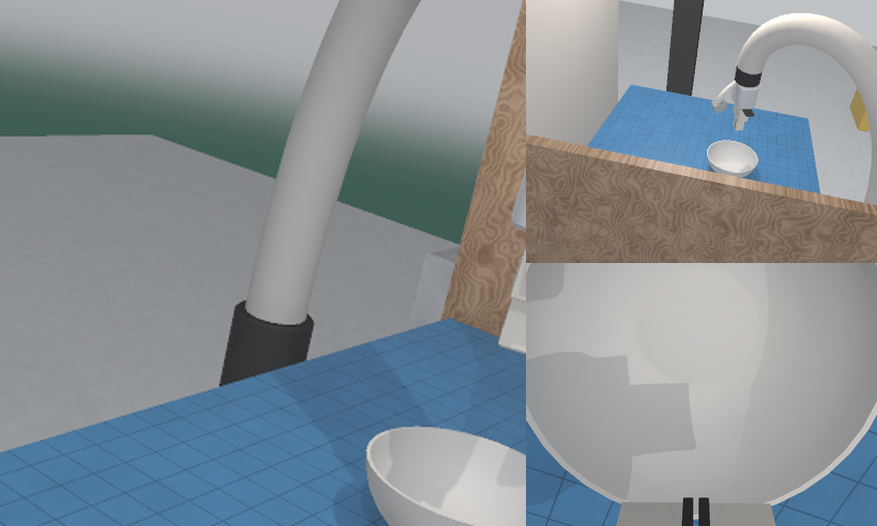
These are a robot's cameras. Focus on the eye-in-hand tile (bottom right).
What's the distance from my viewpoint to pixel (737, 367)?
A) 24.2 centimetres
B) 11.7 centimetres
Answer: A
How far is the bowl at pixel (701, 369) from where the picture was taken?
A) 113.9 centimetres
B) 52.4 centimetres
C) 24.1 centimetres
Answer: C
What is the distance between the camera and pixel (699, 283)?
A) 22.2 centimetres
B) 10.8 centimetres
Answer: A
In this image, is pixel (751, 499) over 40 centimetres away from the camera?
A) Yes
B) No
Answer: B
